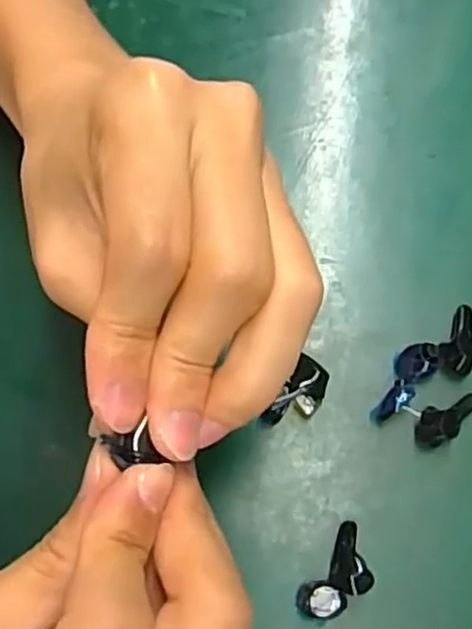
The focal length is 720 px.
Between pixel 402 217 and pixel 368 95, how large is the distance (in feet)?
0.21

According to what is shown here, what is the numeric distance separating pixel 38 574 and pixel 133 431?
0.04 m

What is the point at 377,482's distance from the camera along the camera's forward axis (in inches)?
11.60

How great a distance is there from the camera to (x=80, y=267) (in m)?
0.21

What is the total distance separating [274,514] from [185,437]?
130 millimetres

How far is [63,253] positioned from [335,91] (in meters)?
0.20

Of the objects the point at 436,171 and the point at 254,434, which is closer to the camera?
the point at 254,434

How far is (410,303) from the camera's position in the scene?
317 millimetres

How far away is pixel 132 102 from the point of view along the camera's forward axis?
6.96 inches

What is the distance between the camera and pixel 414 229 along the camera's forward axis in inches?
12.94

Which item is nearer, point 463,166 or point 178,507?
point 178,507

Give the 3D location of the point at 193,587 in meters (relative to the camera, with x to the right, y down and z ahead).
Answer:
(-0.010, 0.064, 0.162)

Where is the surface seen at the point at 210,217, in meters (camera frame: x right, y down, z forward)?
(-0.006, -0.022, 0.175)

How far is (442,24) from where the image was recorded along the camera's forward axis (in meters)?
0.36

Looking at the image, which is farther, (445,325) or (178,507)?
(445,325)

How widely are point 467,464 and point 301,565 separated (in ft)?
0.27

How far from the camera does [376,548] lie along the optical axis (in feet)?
0.94

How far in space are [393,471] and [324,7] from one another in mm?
224

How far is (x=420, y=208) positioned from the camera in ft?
1.09

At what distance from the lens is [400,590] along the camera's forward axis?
28.0 cm

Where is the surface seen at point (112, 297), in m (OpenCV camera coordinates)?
(-0.029, -0.003, 0.169)

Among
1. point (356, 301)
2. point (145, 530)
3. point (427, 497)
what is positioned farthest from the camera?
point (356, 301)

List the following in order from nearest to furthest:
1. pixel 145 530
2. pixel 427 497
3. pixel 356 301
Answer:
pixel 145 530 → pixel 427 497 → pixel 356 301
